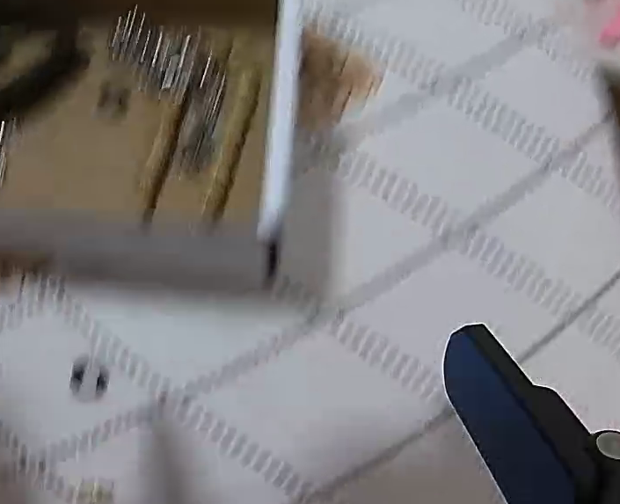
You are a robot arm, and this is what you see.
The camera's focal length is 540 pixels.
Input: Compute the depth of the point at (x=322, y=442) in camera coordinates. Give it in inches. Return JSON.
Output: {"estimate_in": 7.5}
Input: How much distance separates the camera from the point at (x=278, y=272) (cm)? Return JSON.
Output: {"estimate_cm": 20.5}
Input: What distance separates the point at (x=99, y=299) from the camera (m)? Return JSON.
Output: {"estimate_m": 0.197}
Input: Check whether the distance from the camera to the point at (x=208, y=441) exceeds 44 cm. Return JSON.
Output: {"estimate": false}
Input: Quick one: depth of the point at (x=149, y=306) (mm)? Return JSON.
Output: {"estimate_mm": 199}
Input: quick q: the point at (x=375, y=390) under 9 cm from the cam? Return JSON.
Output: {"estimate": false}
